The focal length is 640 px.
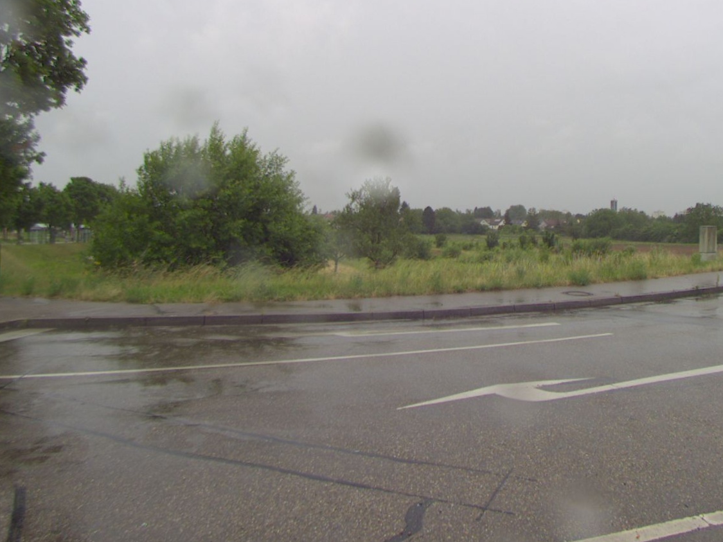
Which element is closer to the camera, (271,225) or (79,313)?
(79,313)

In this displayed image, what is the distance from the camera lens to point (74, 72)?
772 inches

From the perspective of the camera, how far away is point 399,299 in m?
13.4

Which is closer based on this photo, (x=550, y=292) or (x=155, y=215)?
(x=550, y=292)

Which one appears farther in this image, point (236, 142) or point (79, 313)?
point (236, 142)

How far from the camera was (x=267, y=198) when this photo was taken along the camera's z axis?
72.4 feet

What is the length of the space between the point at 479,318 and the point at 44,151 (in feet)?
55.8

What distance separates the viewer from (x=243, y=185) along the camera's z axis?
21049 millimetres

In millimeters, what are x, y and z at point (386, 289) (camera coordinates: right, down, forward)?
(566, 379, 14300)

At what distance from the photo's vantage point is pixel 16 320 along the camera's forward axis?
11.6m

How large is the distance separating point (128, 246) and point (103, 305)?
28.6 feet

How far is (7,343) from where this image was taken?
374 inches

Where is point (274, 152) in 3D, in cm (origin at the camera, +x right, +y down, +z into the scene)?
(-329, -432, 2412)

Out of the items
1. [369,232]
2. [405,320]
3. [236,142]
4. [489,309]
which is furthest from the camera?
[369,232]

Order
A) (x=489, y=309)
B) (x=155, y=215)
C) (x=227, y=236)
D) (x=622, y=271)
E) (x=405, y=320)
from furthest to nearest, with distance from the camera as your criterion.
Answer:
(x=155, y=215), (x=227, y=236), (x=622, y=271), (x=489, y=309), (x=405, y=320)

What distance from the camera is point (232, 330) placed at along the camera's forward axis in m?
10.6

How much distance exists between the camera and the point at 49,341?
963 cm

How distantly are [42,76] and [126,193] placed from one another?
4819 mm

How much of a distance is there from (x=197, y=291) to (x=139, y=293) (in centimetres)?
120

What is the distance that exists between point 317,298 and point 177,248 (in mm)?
10121

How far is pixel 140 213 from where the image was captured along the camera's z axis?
23.9 m

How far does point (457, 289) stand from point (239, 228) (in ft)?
30.4

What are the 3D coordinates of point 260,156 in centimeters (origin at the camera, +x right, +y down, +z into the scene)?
(-407, -447, 2590)
